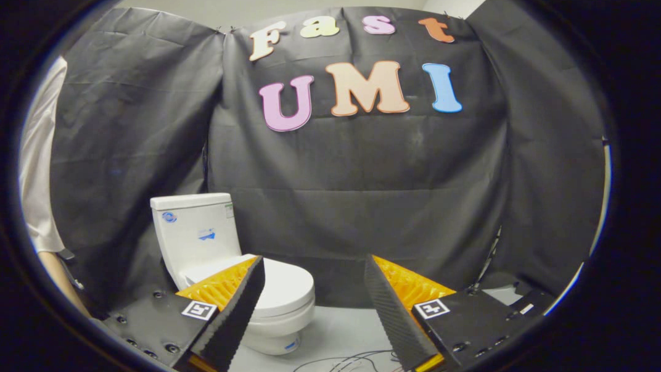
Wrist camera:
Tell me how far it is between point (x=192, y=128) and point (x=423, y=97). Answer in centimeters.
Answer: approx 112.5 cm
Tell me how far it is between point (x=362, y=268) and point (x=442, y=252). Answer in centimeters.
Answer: approx 37.0 cm
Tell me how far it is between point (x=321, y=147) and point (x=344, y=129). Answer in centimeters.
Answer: approx 13.6 cm
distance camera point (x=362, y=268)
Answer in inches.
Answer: 32.9 in or so.
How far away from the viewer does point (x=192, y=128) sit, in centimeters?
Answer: Approximately 83.0 cm.
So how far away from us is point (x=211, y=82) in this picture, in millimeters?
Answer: Roughly 850 mm from the viewpoint.
